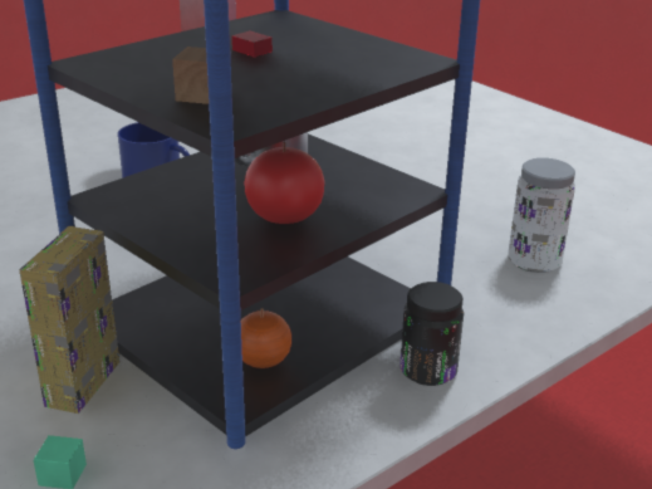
I want to know how far the jar @ (542, 214) is from the block @ (251, 43). Measure in centimeters. Answer: Around 43.7 cm
I'd like the distance from the camera to the block @ (251, 43). Measure in centimeters. Answer: Around 90.3 cm
The jar @ (542, 214) — depth? Measure in centimeters. Answer: Around 110.3 cm
Tell me the distance between the camera and the cube @ (59, 461). Measure in centimeters. Answer: Around 79.1 cm
